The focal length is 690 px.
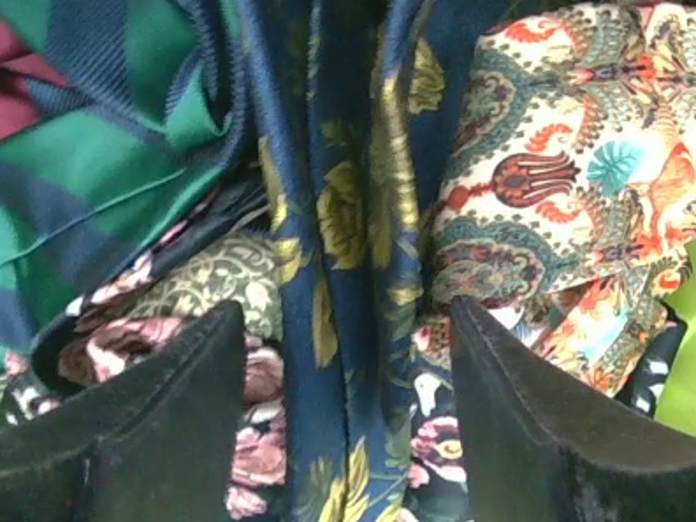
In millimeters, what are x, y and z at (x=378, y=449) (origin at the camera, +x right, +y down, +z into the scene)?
(8, 46, 174)

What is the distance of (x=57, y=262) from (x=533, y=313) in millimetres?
142

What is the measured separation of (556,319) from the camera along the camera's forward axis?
0.163 metres

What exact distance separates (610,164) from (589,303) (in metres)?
0.034

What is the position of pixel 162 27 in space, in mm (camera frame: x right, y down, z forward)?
(-46, -58, 169)

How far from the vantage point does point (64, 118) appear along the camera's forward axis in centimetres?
19.3

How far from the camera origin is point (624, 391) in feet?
0.623

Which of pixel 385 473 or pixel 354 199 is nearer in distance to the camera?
pixel 354 199

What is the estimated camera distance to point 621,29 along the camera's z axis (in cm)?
14.6

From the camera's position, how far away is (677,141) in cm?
15.2

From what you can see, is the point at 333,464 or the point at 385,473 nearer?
the point at 333,464

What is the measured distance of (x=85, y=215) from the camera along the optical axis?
199 millimetres

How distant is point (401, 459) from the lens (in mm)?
181

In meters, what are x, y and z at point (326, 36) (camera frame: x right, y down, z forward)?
(-0.004, -0.043, 0.129)

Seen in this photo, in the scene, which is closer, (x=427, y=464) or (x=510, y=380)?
(x=510, y=380)

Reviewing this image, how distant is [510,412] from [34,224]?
173 mm

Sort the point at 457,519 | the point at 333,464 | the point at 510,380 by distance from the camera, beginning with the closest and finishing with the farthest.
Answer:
the point at 510,380
the point at 333,464
the point at 457,519

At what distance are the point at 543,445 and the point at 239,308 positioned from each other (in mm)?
83

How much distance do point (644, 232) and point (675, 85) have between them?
34 mm

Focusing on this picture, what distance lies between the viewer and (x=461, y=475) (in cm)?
19.6

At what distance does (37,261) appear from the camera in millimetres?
218

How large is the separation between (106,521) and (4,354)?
0.595 ft

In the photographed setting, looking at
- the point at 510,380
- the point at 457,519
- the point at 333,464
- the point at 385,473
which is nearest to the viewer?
the point at 510,380
